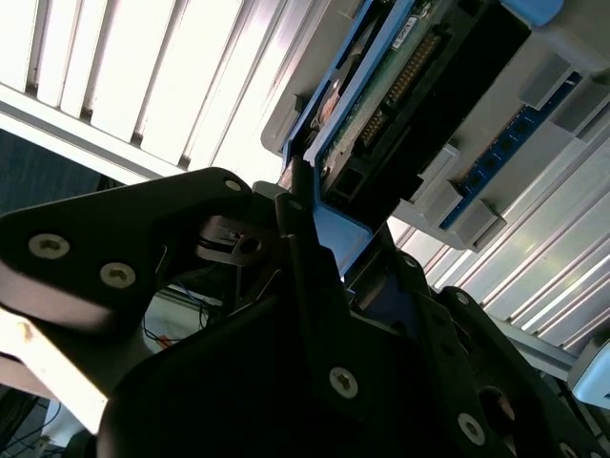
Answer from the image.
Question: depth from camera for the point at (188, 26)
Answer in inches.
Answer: 10.0

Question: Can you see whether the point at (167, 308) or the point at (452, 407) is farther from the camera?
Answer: point at (167, 308)

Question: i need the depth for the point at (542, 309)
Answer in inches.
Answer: 15.1

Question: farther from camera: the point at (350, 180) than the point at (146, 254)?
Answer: Yes

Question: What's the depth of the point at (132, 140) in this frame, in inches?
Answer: 11.7

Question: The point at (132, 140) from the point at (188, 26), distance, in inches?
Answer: 3.9

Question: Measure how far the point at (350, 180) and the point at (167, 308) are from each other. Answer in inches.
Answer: 51.4

